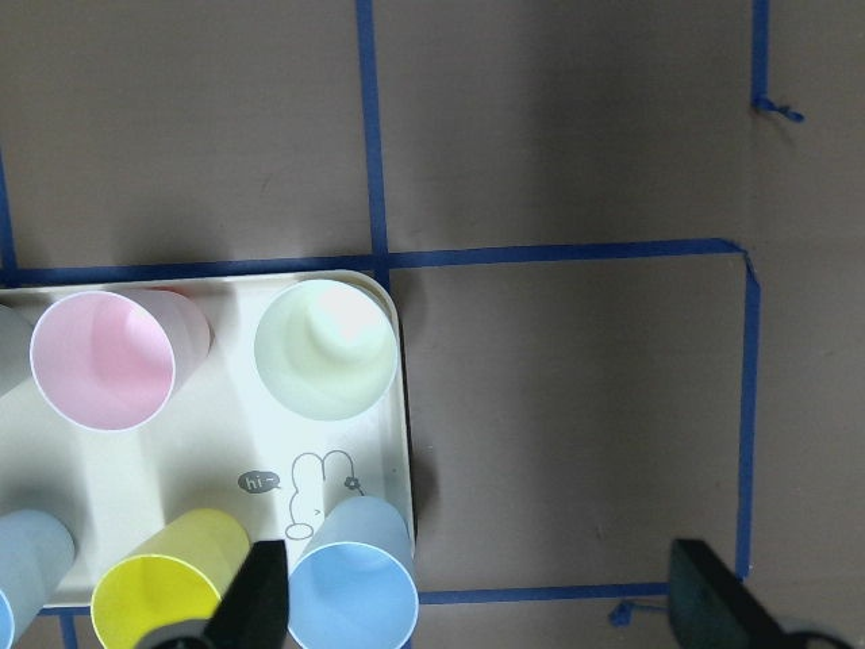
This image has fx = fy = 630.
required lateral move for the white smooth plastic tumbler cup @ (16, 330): left
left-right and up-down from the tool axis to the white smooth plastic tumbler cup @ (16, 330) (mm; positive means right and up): (-269, 32)
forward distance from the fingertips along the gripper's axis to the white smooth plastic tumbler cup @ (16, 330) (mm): 225
